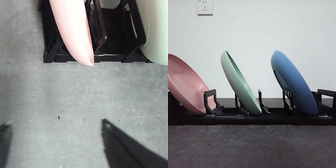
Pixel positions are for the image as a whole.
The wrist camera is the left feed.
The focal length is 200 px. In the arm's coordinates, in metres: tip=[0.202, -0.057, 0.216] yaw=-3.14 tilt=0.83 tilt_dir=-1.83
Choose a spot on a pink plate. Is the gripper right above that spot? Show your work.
Pink plate: pixel (69, 15)
Spot straight below the gripper: (21, 153)
Error right in the image ~ 0.026 m
Error up in the image ~ 0.135 m
Image right, in the arm's axes = (cos(yaw), sin(yaw)) = (cos(-3.14), sin(-3.14)) = (-1.000, -0.002)
Image up, in the arm's axes = (-sin(yaw), cos(yaw)) = (0.002, -1.000)
Move = error right * image right + error up * image up = 0.026 * (-1.000, -0.002) + 0.135 * (0.002, -1.000) = (-0.026, -0.135) m
New position = tip + move = (0.202, -0.057) + (-0.026, -0.135) = (0.176, -0.192) m
Distance to move = sqrt((-0.026)**2 + (-0.135)**2) = 0.137 m
Lined up (within 0.02 m)? 0.137 >= 0.02, so no
